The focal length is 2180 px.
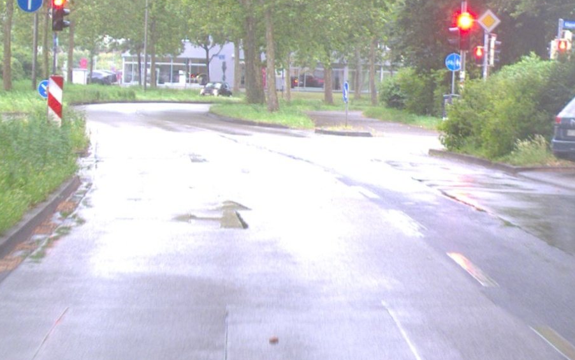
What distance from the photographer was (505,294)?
48.4ft

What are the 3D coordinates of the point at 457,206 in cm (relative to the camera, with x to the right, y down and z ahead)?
(193, 30, 2482)

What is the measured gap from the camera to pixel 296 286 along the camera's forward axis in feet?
49.3

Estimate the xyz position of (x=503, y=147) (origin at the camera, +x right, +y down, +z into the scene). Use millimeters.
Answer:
(3987, -603, 40154)

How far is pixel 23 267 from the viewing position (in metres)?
16.5

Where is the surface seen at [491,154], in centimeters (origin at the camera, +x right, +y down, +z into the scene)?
(401, -49, 4286)

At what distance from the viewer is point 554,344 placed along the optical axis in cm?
1195

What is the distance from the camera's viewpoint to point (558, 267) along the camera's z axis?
16.9 m

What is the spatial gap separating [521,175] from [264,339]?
79.2 ft

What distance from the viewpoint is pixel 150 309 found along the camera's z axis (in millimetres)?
13514

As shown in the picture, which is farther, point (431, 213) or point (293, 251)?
point (431, 213)

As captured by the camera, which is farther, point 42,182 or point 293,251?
point 42,182

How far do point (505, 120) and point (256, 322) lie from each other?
27.8 meters

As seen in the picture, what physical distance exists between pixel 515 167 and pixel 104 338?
26.9 meters

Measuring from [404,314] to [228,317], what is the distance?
1.16 meters

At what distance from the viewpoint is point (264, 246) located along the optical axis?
18.5 metres

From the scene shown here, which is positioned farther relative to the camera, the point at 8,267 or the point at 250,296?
the point at 8,267

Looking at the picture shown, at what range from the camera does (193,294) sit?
14.6 metres

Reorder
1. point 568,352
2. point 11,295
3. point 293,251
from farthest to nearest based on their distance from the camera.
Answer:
point 293,251 → point 11,295 → point 568,352

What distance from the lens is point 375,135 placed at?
6196cm

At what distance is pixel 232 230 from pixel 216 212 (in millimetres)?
2689

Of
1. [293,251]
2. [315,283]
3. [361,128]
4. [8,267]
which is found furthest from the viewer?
[361,128]

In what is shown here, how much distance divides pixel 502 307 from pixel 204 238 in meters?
5.55
